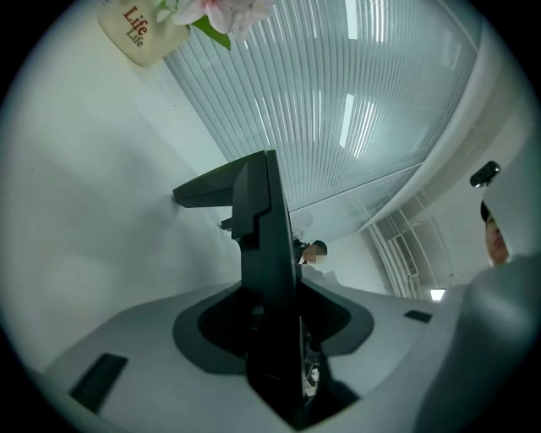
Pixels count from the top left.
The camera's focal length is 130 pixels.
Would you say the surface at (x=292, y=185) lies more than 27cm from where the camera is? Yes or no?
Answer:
yes
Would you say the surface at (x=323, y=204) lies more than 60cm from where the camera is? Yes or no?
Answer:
yes
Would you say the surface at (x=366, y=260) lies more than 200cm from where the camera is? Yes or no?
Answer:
yes
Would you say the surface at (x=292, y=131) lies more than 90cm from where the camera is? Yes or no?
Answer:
no
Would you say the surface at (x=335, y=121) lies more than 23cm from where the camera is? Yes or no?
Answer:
yes
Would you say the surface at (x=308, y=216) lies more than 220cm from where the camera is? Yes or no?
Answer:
no
